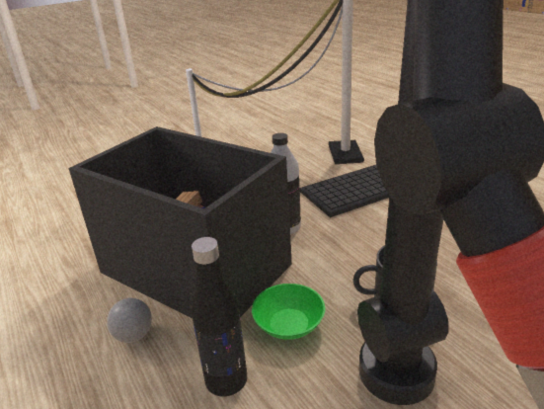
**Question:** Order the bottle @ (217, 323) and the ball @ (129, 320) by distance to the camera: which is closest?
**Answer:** bottle

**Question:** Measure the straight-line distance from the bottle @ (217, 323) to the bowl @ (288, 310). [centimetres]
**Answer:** 21.7

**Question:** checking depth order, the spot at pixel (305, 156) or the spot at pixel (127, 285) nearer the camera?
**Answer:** spot at pixel (127, 285)

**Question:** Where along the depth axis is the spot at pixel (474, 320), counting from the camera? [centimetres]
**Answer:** 74.2

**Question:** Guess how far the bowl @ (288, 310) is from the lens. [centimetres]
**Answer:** 77.9

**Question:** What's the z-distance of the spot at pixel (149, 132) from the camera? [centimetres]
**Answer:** 89.9

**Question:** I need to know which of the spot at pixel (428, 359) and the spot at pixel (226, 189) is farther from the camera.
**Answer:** spot at pixel (226, 189)

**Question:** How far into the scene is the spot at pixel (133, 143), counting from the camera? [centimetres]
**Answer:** 87.4

